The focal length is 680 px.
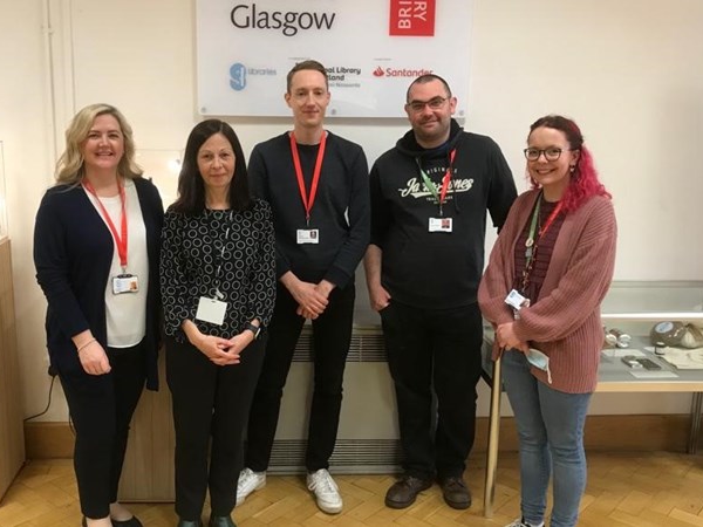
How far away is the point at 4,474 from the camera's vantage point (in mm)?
2666

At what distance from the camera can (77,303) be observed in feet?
6.81

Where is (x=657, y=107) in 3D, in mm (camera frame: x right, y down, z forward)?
(1336, -685, 3094)

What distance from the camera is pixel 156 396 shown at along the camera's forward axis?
258cm

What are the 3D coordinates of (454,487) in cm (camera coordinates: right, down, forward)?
(41, 90, 279)

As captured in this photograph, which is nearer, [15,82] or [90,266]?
[90,266]

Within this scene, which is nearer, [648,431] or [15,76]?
[15,76]

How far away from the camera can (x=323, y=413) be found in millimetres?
2743

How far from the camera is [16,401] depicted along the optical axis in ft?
9.19

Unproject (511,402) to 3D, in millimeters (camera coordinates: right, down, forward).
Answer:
(541, 472, 2367)

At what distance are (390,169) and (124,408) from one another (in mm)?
1296

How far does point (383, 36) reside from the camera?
286 centimetres

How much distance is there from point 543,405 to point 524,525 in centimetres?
54

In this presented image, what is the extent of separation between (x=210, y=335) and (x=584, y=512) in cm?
171

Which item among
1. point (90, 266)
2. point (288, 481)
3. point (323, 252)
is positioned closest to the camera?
point (90, 266)

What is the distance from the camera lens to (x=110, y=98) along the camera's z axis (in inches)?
110

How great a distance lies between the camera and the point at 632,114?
3.09 meters

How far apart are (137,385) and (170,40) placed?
1.42m

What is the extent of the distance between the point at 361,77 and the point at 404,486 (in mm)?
1693

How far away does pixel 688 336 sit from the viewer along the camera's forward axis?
275cm

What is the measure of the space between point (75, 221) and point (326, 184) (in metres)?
0.88

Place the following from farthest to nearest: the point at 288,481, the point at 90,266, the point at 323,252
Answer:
1. the point at 288,481
2. the point at 323,252
3. the point at 90,266

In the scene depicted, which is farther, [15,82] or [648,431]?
[648,431]
